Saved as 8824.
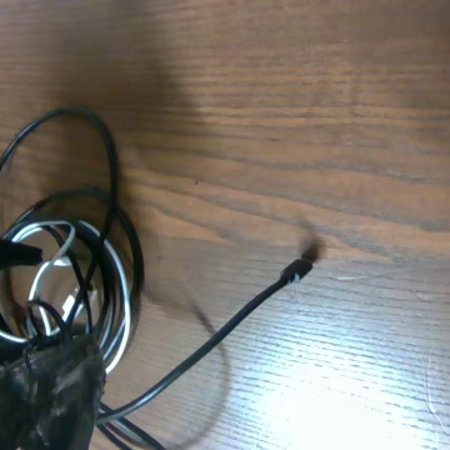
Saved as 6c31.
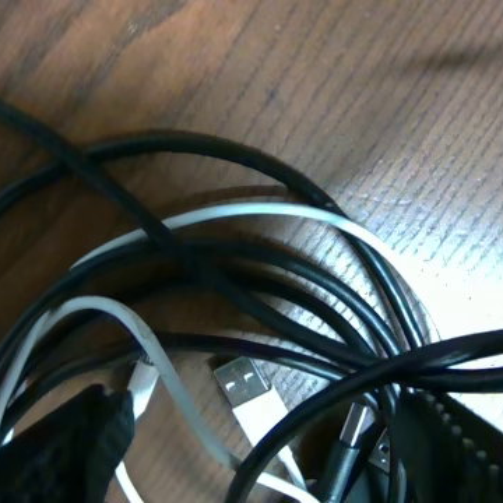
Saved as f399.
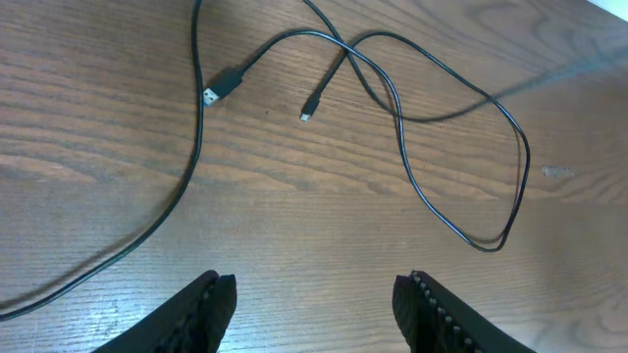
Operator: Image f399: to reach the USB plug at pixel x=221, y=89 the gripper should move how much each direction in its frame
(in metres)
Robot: Left by 0.08 metres / up by 0.02 metres / forward by 0.21 metres.
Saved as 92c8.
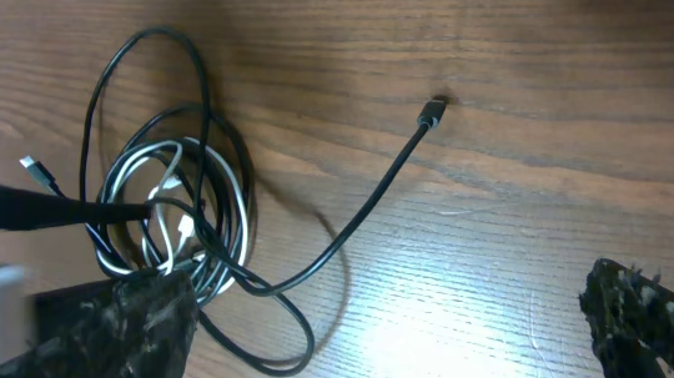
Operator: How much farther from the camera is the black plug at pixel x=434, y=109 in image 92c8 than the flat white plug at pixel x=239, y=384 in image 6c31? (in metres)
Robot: 0.10 metres.
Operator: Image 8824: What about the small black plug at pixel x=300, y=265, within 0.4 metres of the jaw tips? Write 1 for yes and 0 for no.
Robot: 1
